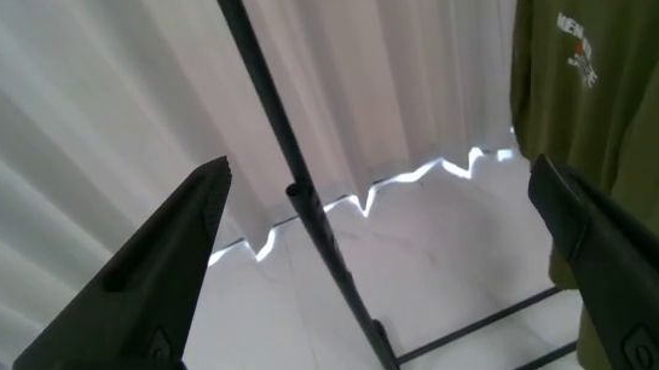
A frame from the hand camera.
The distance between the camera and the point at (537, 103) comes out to 59 cm.
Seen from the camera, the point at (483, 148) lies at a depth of 147 cm.
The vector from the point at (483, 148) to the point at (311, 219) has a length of 119 cm.
